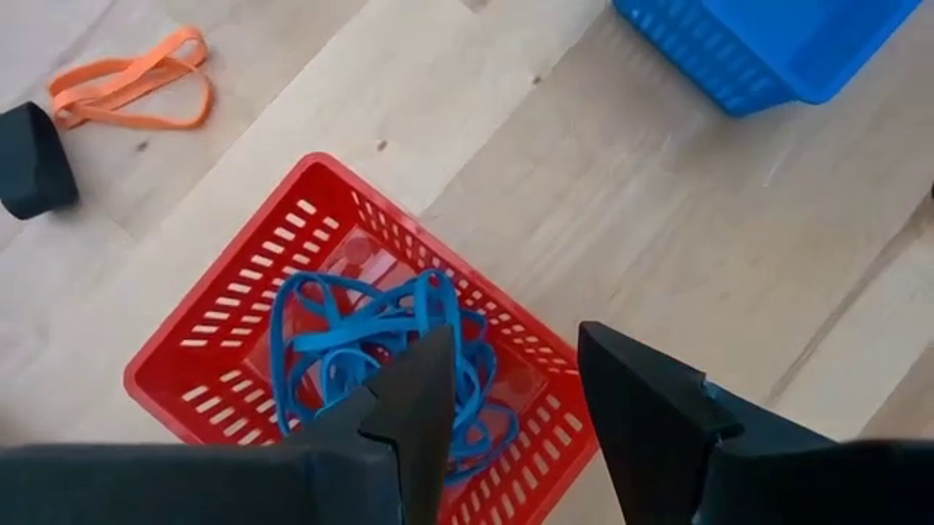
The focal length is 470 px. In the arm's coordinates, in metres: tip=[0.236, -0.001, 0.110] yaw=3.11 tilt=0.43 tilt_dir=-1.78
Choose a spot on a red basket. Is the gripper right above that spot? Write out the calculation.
Red basket: at (191, 328)
Going straight down, the gripper lands at: (475, 327)
Error right in the picture ≈ -0.112 m
Error up in the picture ≈ 0.002 m
Picture right, in the arm's axes = (cos(yaw), sin(yaw)) = (cos(3.11), sin(3.11)) = (-1.000, 0.032)
Picture up, in the arm's axes = (-sin(yaw), cos(yaw)) = (-0.032, -1.000)
Move = error right · picture right + error up · picture up = -0.112 · (-1.000, 0.032) + 0.002 · (-0.032, -1.000) = (0.112, -0.006) m
New position = tip + move = (0.236, -0.001) + (0.112, -0.006) = (0.348, -0.007) m
Length of the move = √(0.112² + (-0.006)²) = 0.112 m
Lined up (within 0.02 m)? 0.112 ≥ 0.02, so no
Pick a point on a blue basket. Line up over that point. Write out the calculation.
Blue basket: at (759, 53)
Going straight down, the gripper lands at: (475, 327)
Error right in the picture ≈ 0.110 m
Error up in the picture ≈ 0.110 m
Picture right, in the arm's axes = (cos(yaw), sin(yaw)) = (cos(3.11), sin(3.11)) = (-1.000, 0.032)
Picture up, in the arm's axes = (-sin(yaw), cos(yaw)) = (-0.032, -1.000)
Move = error right · picture right + error up · picture up = 0.110 · (-1.000, 0.032) + 0.110 · (-0.032, -1.000) = (-0.114, -0.106) m
New position = tip + move = (0.236, -0.001) + (-0.114, -0.106) = (0.122, -0.107) m
Length of the move = √((-0.114)² + (-0.106)²) = 0.156 m
Lined up before moving (within 0.02 m)? 0.156 ≥ 0.02, so no
